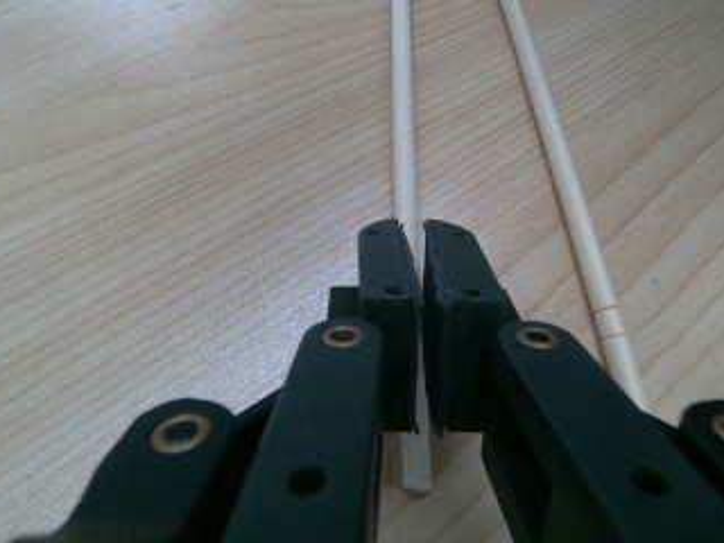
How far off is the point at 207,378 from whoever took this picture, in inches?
I'd estimate 4.2 in.

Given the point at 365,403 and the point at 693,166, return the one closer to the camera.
Pretty sure it's the point at 365,403.

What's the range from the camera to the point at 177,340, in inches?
It's 4.3 in away.

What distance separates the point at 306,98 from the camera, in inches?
Its depth is about 5.4 in.

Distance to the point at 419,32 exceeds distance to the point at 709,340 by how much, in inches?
The point at 419,32 is farther by 1.4 in.

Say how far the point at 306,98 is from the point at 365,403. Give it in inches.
About 3.9 in, straight-line.

